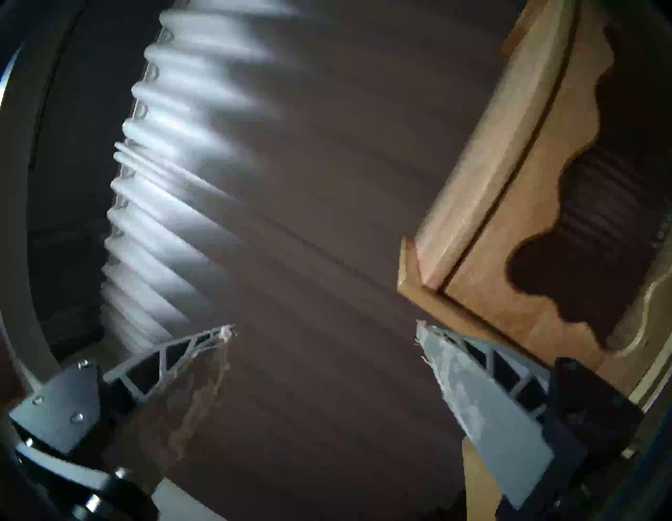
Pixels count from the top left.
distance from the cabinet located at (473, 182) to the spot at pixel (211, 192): 127.9 centimetres
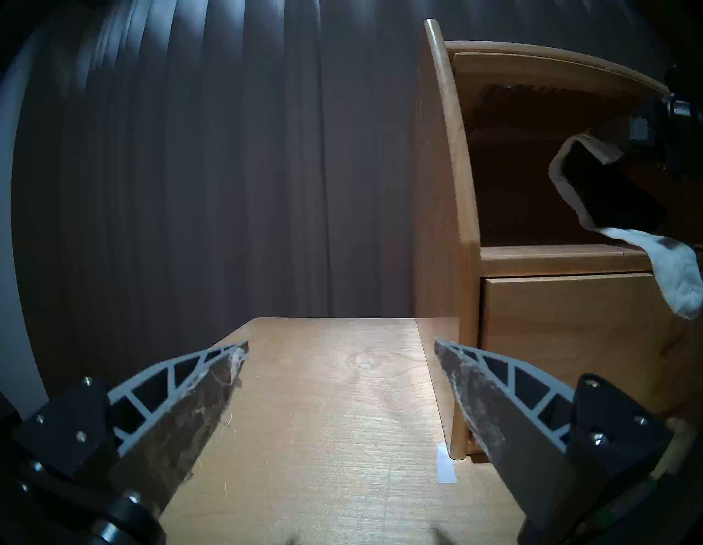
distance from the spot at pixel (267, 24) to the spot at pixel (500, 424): 148.8 centimetres
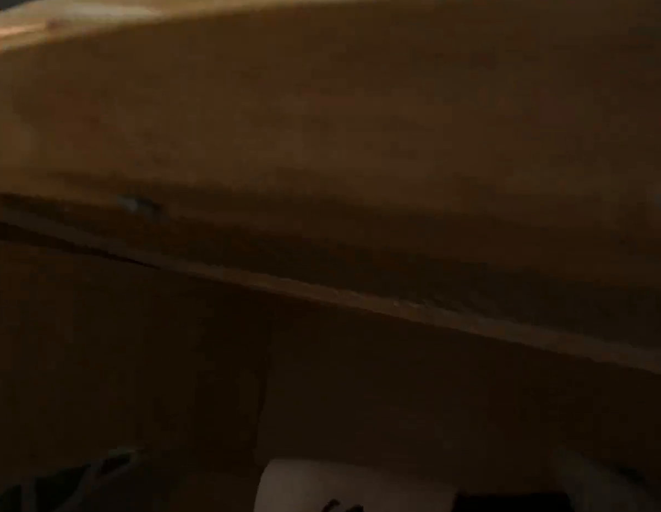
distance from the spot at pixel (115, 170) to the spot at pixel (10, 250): 21.0 centimetres
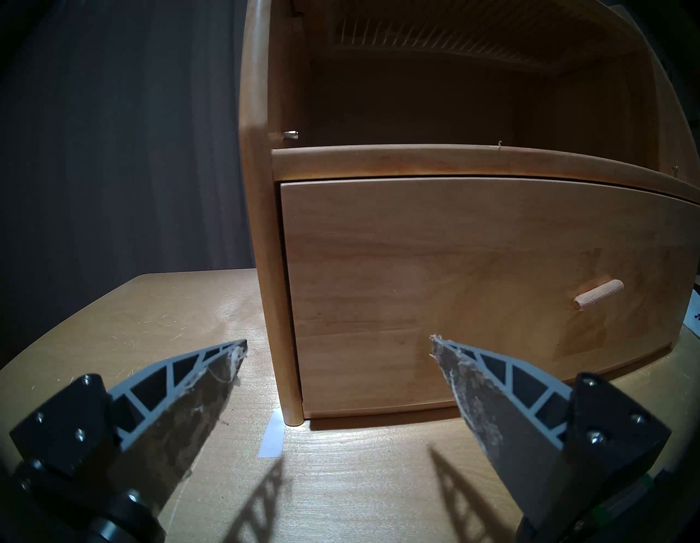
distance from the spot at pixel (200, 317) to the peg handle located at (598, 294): 39.2 centimetres
